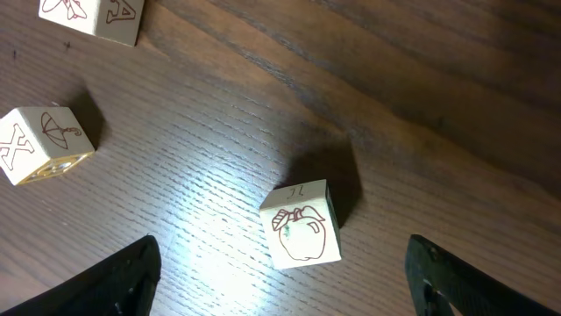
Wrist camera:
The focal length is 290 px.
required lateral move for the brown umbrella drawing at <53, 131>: left
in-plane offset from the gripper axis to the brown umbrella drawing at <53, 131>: 118 mm to the left / 22 mm up
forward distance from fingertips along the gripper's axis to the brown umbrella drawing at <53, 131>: 68 mm
